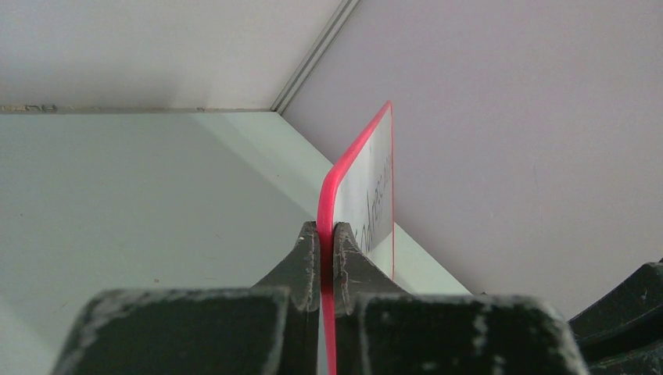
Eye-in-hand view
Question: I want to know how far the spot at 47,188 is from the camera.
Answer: 32.9 centimetres

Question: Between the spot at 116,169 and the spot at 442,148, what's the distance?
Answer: 65.0 centimetres

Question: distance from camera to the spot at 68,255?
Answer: 29.4 centimetres

